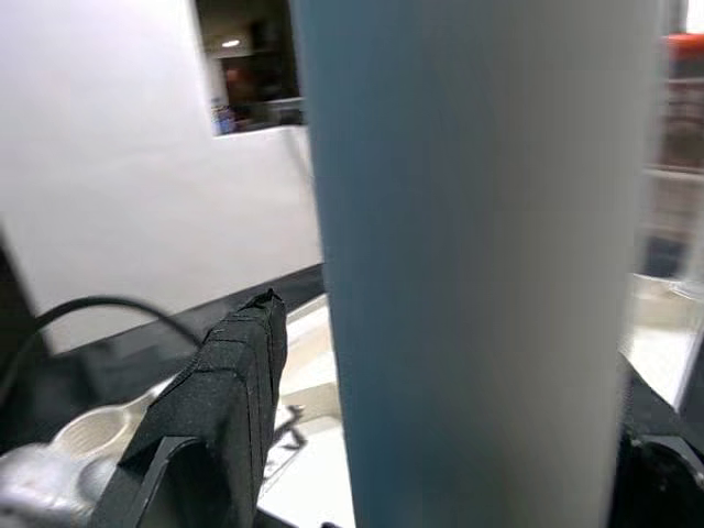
Prompt: Estimate the distance from the camera to the point at (411, 492).
Response: approximately 6.4 cm

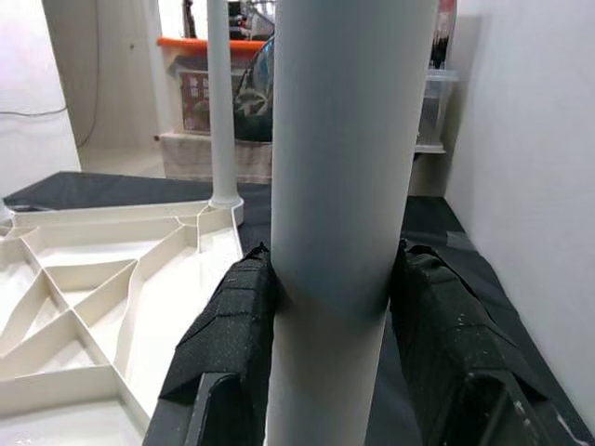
Prompt: Estimate the distance from the camera to the point at (287, 150).
Response: approximately 8.0 cm

